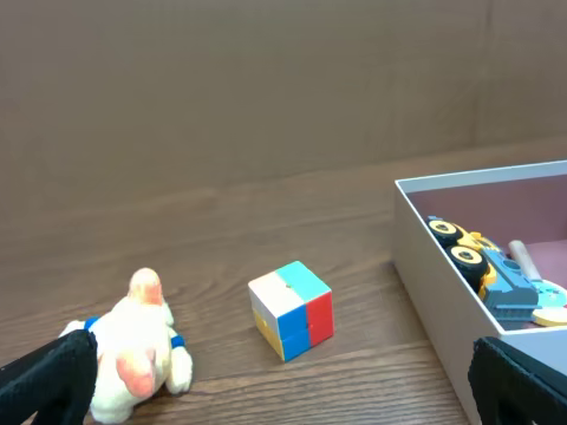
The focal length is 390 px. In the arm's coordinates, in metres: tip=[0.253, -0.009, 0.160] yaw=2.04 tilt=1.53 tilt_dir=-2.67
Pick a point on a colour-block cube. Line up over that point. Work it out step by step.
Colour-block cube: at (291, 295)
Spot straight below the gripper: below the image
Offset right in the image ≈ -0.007 m
Offset up in the image ≈ 0.158 m
Image right, in the arm's axes = (cos(yaw), sin(yaw)) = (cos(2.04), sin(2.04)) = (-0.452, 0.892)
Image up, in the arm's axes = (-sin(yaw), cos(yaw)) = (-0.892, -0.452)
Move = offset right × image right + offset up × image up = -0.007 × (-0.452, 0.892) + 0.158 × (-0.892, -0.452) = (-0.138, -0.078) m
Target = tip + move = (0.253, -0.009) + (-0.138, -0.078) = (0.115, -0.087) m
Length of the move = √((-0.138)² + (-0.078)²) = 0.159 m
Lined up to begin with (within 0.02 m)? 0.159 ≥ 0.02, so no
